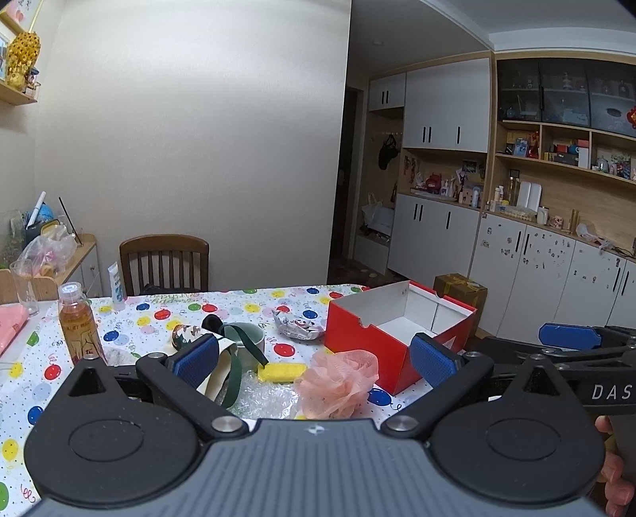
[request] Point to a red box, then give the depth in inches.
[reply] x=392, y=338, 18.5in
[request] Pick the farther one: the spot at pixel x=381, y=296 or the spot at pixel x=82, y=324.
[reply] The spot at pixel x=381, y=296.
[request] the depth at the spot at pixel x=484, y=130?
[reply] 72.4in.
